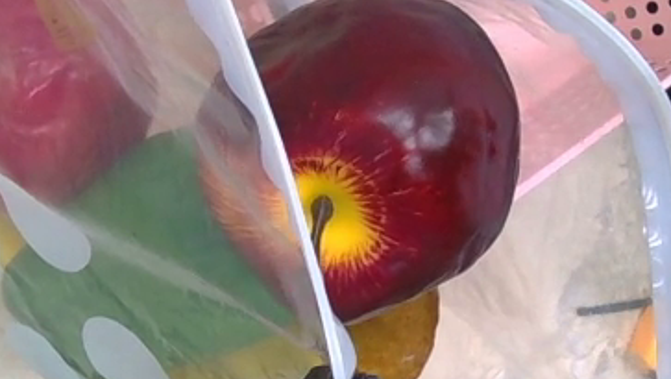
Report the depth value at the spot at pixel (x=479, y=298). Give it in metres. I'd estimate 0.495 m.
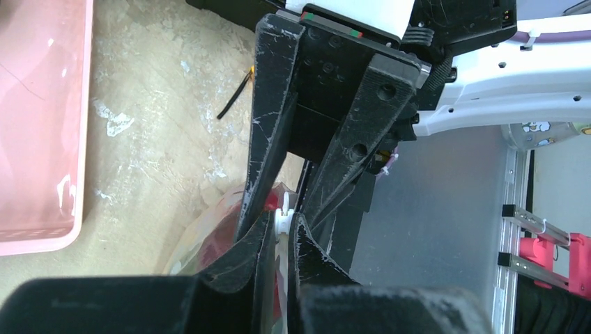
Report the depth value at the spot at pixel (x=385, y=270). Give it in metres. I'd estimate 0.507 m.
